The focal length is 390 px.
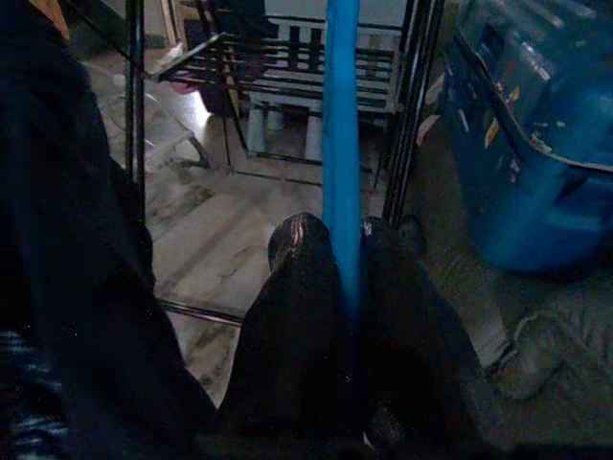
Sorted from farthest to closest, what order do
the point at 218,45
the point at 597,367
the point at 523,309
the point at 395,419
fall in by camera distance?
1. the point at 218,45
2. the point at 523,309
3. the point at 597,367
4. the point at 395,419

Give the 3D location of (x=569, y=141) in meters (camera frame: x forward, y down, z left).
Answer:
(0.374, -0.082, -0.253)

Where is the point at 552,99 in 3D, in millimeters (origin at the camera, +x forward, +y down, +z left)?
(386, -126, -244)

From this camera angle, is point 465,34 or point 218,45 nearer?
point 465,34

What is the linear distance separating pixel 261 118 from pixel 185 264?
1.919 feet

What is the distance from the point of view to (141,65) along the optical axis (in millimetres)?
749

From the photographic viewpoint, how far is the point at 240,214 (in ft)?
3.831

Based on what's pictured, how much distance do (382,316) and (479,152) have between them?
0.556 meters

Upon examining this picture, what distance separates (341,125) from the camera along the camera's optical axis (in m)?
0.090

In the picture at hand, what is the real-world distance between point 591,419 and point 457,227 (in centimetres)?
35.9

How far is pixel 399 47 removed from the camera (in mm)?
946

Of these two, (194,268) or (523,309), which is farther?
(194,268)

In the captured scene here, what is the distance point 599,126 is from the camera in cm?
35.9

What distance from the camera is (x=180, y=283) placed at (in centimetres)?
96.2

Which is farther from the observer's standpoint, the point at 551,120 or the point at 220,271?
the point at 220,271

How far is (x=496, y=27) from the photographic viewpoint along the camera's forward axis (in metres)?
0.566

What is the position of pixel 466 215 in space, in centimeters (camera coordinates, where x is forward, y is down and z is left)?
(56.8, -1.5, -23.3)

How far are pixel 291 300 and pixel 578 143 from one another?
1.362 feet

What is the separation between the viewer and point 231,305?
0.916 m

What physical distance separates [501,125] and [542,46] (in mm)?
93

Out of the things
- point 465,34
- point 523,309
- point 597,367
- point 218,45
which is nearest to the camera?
point 597,367

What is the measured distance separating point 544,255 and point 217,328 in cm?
66.7

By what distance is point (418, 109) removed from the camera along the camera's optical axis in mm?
681
